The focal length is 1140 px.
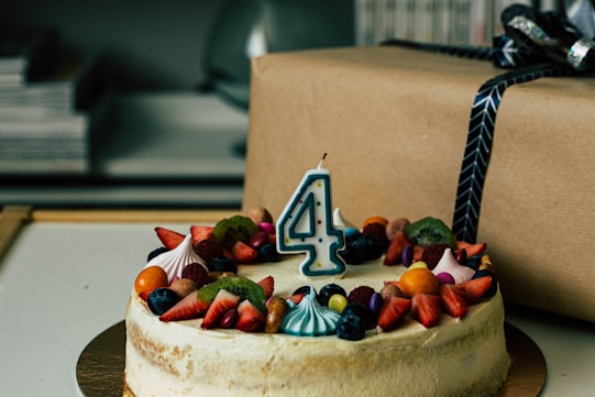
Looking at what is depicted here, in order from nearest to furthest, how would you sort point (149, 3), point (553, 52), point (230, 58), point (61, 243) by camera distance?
point (553, 52) < point (61, 243) < point (230, 58) < point (149, 3)

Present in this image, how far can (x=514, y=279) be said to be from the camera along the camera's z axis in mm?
927

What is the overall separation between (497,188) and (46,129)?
1.08m

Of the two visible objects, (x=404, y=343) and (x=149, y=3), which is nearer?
(x=404, y=343)

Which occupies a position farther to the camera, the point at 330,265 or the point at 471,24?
the point at 471,24

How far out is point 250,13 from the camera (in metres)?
1.78

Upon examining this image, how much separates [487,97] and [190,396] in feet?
1.17

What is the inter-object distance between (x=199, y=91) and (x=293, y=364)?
5.11 ft

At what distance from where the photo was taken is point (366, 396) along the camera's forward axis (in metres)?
0.71

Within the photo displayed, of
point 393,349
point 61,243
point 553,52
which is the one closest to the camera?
point 393,349

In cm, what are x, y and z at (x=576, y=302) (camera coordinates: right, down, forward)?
(22, 8, 90)

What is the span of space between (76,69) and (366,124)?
104 cm

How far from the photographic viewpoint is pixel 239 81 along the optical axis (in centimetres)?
182

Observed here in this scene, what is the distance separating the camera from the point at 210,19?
2.24 meters

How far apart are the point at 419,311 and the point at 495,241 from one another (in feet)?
0.73

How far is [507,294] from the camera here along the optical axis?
0.93 meters

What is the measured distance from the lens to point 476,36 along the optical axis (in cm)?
194

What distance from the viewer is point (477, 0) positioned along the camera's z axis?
6.31 ft

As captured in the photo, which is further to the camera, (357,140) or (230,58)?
(230,58)

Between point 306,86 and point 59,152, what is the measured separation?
867mm

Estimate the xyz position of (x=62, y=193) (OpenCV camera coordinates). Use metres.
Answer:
(-0.39, -0.01, 1.89)

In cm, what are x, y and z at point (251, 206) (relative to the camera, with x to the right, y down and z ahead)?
(-5, 1, 117)

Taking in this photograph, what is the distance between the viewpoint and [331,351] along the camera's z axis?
2.31 feet
